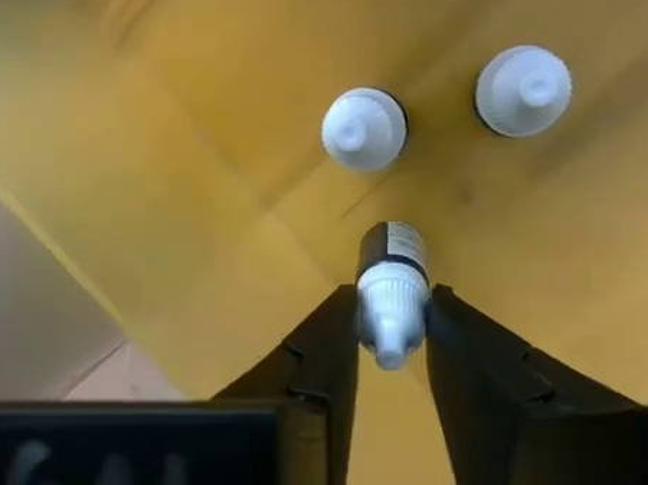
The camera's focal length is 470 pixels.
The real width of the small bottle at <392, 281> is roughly 15 millimetres.
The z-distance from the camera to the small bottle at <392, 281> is 102 millimetres.
